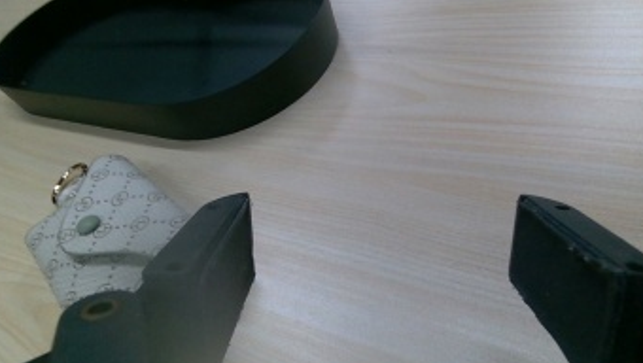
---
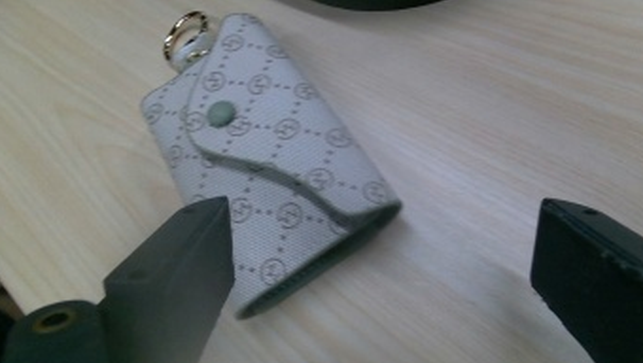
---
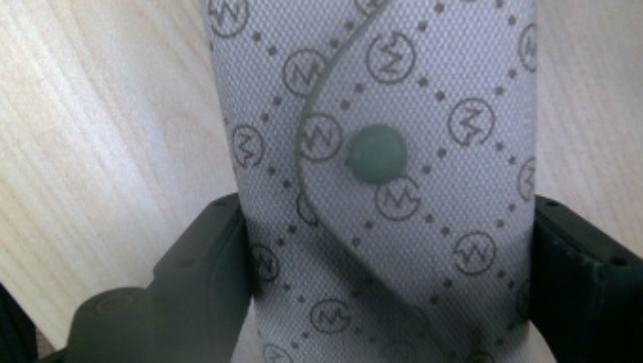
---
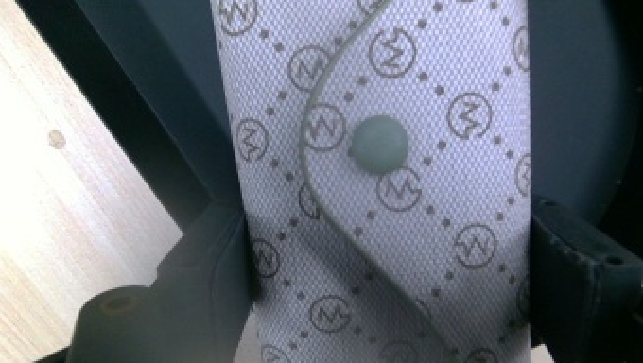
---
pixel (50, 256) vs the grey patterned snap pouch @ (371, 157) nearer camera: The grey patterned snap pouch @ (371, 157)
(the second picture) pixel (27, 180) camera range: 20.5 cm
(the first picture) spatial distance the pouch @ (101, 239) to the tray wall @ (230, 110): 9.3 cm
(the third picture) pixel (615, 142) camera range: 9.5 cm
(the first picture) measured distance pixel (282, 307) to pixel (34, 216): 17.6 cm
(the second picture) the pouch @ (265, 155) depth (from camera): 13.7 cm
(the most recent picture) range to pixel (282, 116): 6.8 cm
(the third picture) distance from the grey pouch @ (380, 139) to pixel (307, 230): 2.1 cm
